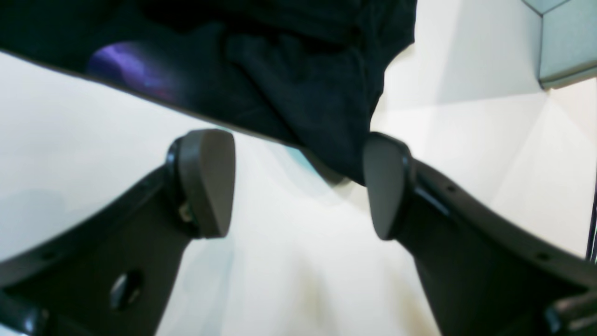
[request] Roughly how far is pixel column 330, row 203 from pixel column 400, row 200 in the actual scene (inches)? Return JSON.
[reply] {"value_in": 5.7}
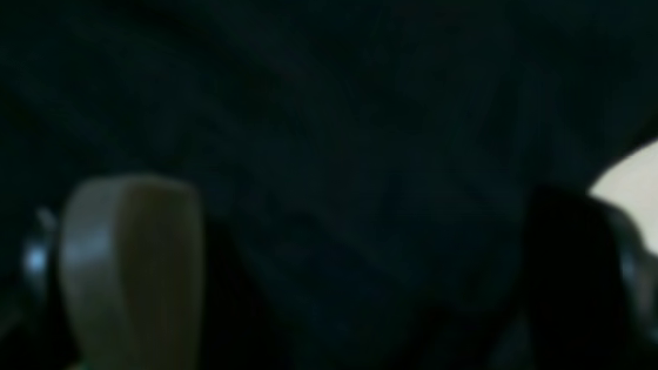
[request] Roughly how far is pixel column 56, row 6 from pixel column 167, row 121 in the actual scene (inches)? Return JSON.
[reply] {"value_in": 1.2}
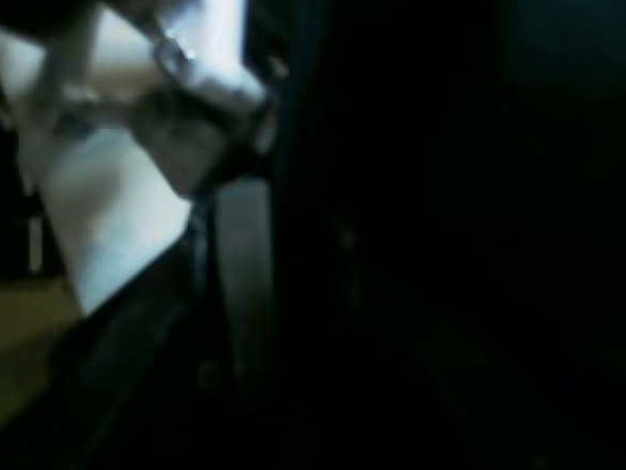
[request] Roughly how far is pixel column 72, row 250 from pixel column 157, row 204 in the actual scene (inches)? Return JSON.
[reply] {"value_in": 1.4}
